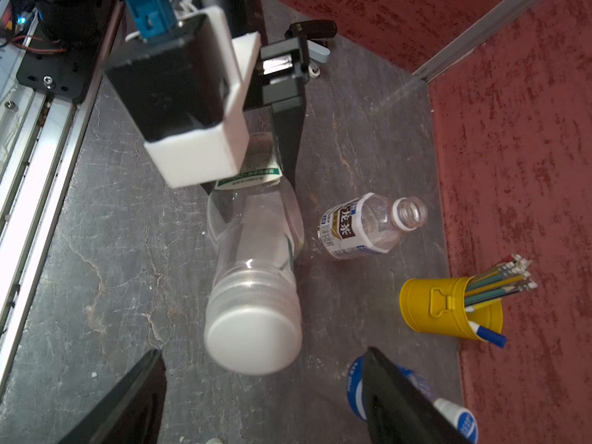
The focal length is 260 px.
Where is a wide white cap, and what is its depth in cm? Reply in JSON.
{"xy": [253, 313], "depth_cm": 9.7}
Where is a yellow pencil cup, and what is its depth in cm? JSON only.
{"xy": [431, 299], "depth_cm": 43.2}
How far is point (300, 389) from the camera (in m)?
0.382
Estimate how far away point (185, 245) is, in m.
0.366
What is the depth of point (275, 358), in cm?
10.3
